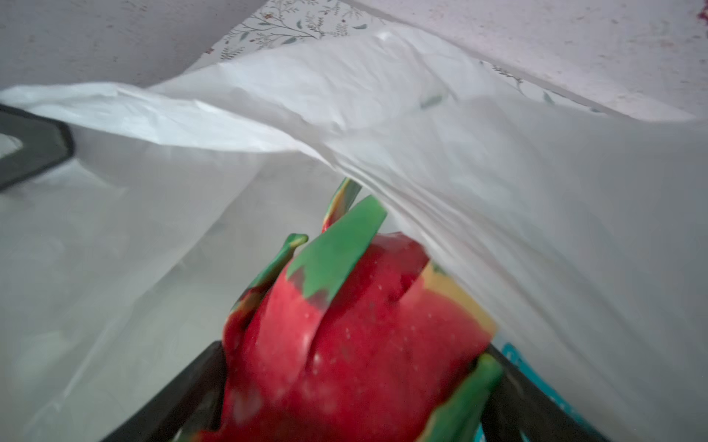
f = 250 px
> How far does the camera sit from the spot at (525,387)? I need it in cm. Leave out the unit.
6.9
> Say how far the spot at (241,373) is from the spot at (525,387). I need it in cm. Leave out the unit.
8.3
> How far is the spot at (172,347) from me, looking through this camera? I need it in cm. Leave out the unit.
27.7
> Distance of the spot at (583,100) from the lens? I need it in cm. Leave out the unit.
37.5
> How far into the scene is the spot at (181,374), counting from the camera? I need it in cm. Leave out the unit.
7.4
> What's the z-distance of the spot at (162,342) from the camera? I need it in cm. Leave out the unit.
27.9
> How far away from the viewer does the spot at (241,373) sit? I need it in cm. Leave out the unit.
7.6
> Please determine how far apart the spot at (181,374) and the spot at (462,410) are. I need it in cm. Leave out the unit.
8.2
